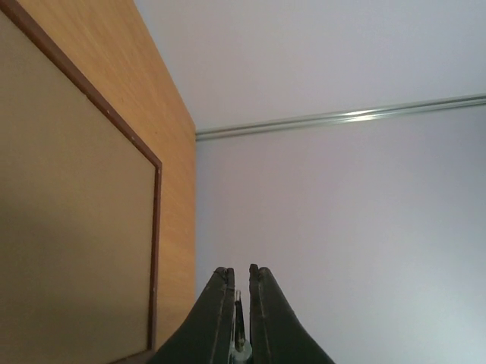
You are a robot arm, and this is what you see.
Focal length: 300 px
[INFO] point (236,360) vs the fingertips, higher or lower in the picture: lower
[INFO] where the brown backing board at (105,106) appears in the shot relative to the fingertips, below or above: above
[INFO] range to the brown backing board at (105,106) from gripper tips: 377mm
